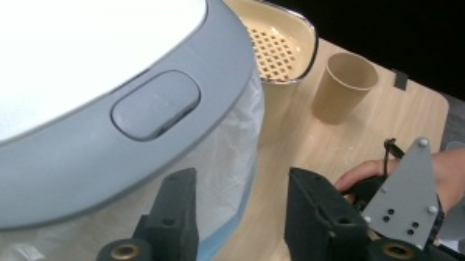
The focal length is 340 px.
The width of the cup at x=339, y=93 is 0.063 m.
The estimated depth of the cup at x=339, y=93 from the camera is 0.443 m.
